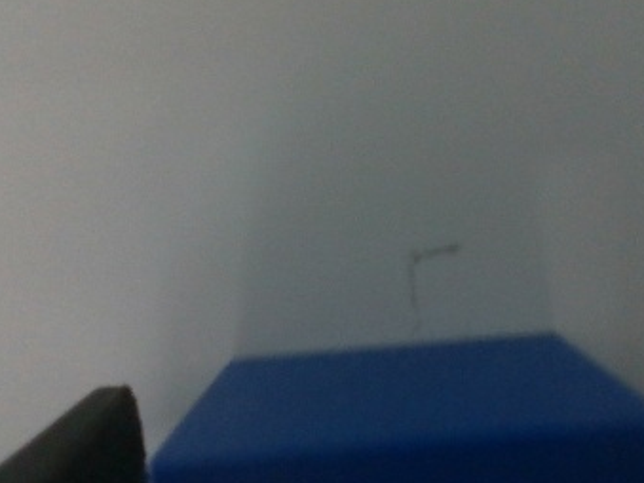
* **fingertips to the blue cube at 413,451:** 16 millimetres
